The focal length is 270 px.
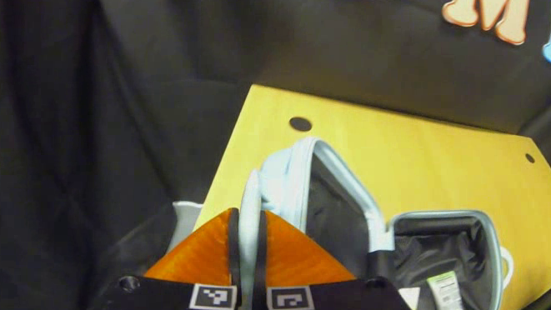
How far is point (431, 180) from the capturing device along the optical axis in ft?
1.68

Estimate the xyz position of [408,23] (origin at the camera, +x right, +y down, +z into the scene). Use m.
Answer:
(0.298, -0.301, 0.457)

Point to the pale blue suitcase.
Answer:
(354, 202)

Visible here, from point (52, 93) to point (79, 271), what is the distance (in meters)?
0.55

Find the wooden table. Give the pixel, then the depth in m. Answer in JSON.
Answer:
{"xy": [438, 161], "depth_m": 0.557}

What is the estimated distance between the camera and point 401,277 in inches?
13.27

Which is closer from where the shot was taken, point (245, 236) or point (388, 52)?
point (245, 236)

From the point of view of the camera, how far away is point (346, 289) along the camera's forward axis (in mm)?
75

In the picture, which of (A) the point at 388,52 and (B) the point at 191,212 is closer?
(A) the point at 388,52

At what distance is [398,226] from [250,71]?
0.50m

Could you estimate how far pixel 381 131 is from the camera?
0.61 m

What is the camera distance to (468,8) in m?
0.39

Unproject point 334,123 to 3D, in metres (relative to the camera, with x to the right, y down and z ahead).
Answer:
(0.137, -0.078, 0.602)

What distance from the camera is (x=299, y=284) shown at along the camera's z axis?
84 millimetres

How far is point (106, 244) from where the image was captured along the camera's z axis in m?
0.65

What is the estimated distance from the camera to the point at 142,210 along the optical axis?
78.9cm

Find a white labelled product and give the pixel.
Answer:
(444, 297)

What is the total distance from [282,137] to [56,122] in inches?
18.88

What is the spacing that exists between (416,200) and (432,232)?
104 mm
